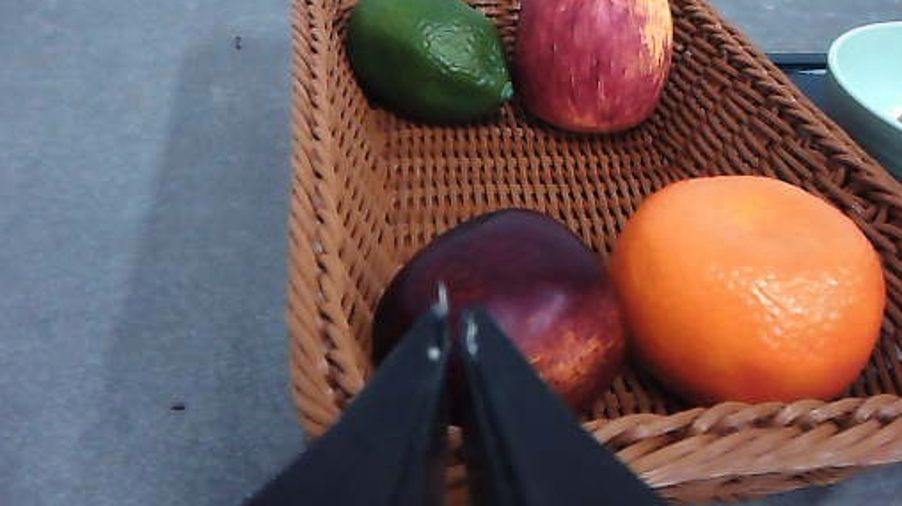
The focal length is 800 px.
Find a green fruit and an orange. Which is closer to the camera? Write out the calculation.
Green fruit: pixel (427, 54), depth ~ 34.9 cm
Orange: pixel (750, 284), depth ~ 21.7 cm
Compare the depths: 21.7 < 34.9
Closer: orange
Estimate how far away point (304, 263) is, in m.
0.213
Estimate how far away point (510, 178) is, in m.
0.346
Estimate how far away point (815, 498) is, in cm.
24.0
